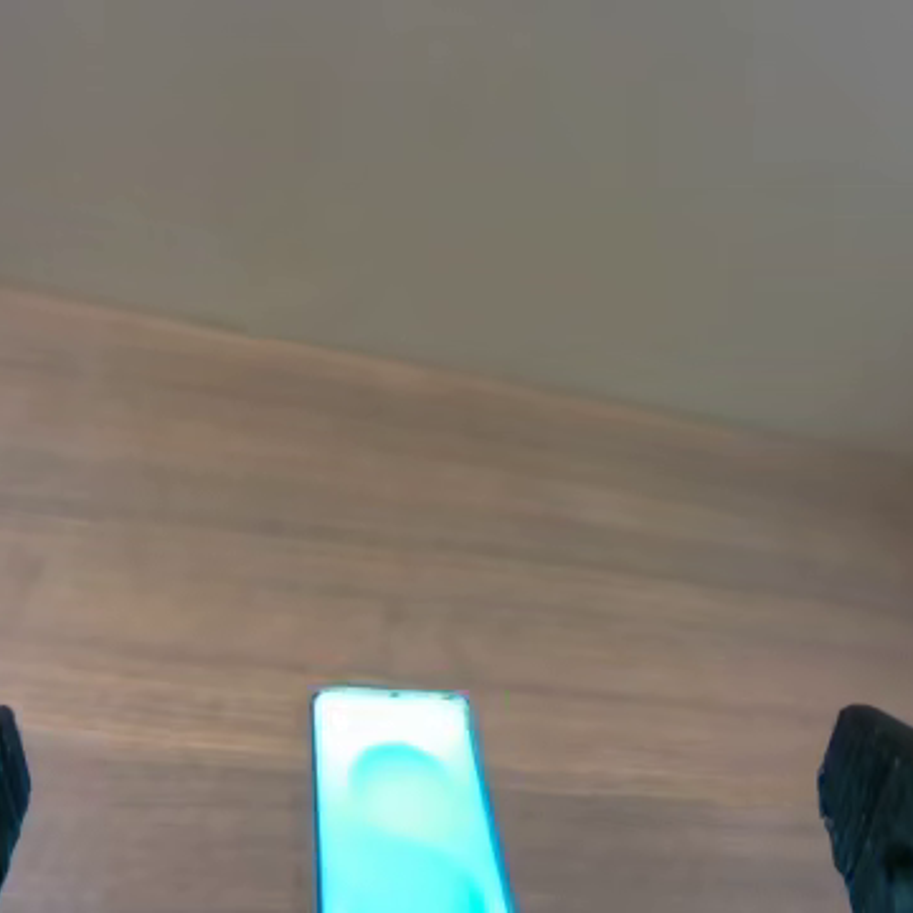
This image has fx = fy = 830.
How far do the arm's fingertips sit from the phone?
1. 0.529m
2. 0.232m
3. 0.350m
2.
